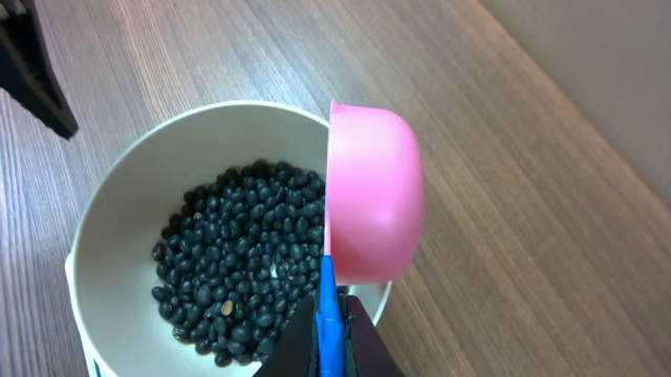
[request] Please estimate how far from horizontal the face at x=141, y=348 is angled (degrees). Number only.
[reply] 78
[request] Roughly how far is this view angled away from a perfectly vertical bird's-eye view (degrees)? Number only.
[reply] 22
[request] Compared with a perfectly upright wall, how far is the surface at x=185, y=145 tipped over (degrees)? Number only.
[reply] 16
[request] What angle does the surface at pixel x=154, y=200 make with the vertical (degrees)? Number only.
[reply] 19
